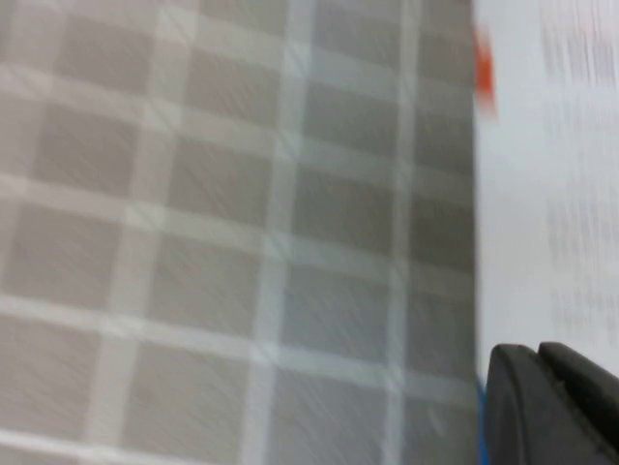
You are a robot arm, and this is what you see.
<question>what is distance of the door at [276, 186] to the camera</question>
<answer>I can't answer that: there isn't a door in the photo.</answer>
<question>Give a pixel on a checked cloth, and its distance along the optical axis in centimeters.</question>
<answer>[243, 243], 23.2cm</answer>
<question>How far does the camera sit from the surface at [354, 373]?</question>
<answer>Looks like 22.2cm.</answer>
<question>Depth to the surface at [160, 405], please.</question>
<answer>It's roughly 20.5cm from the lens.</answer>
